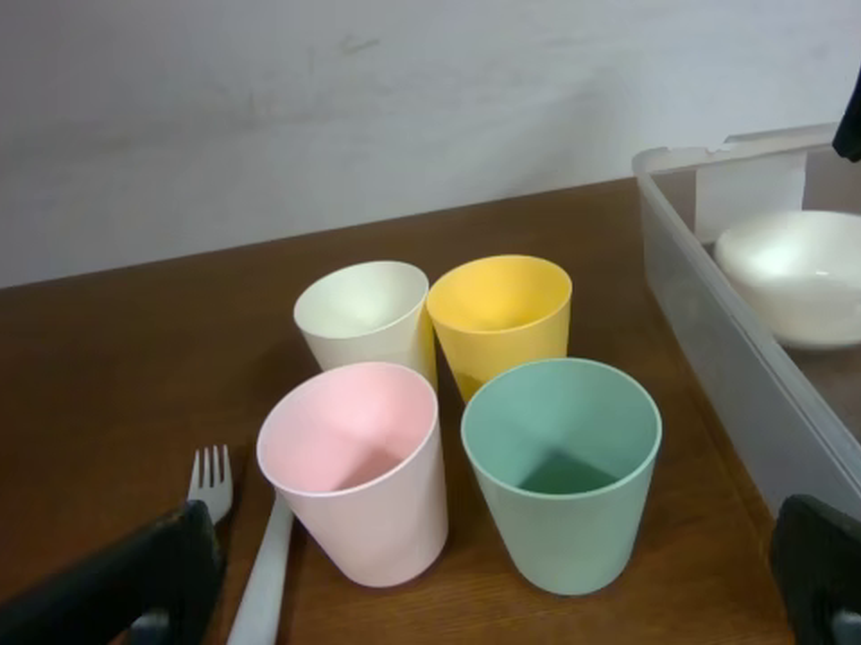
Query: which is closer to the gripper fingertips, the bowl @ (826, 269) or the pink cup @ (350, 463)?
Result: The pink cup
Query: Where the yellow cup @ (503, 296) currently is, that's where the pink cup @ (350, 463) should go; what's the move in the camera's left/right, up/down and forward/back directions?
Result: Right 7.5 cm / up 8.5 cm / forward 5.8 cm
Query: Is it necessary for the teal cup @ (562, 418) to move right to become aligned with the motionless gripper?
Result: No
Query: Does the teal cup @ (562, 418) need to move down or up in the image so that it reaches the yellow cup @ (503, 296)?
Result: Up
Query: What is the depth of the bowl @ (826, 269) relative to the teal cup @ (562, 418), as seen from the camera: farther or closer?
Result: Farther
